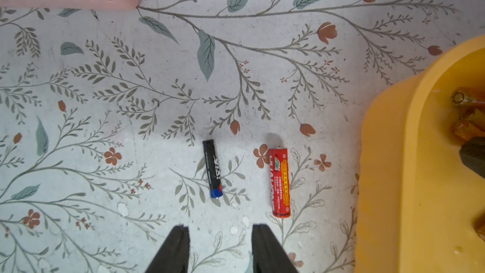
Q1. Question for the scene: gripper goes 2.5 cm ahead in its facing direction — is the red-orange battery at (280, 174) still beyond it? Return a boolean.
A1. True

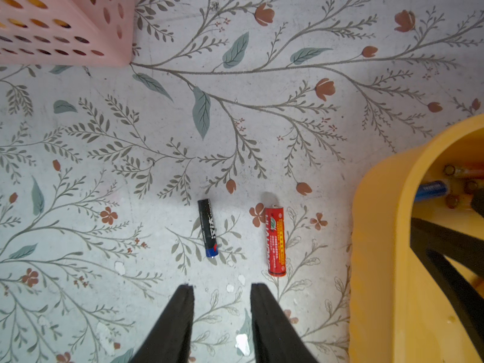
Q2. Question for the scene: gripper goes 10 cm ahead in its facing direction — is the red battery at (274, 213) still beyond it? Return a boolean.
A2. False

